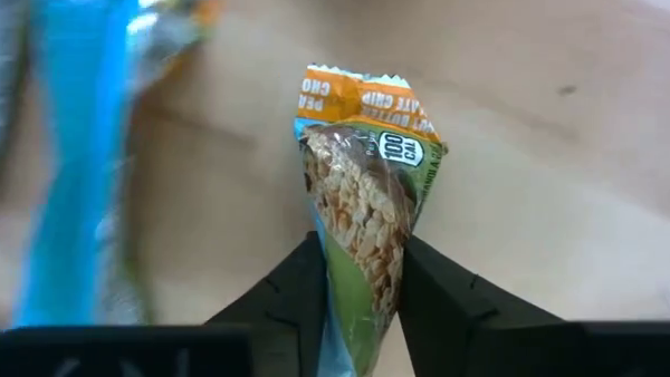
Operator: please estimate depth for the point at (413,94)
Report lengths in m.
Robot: It's 0.100 meters away.
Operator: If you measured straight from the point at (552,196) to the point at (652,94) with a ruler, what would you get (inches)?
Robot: They're about 1.4 inches apart.
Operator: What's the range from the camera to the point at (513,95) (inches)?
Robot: Roughly 3.8 inches from the viewpoint.
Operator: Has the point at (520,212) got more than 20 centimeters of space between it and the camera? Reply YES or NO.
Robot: NO.
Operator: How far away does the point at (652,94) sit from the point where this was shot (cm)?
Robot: It's roughly 9.4 centimeters from the lens.
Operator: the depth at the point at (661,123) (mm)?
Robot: Depth: 96 millimeters.
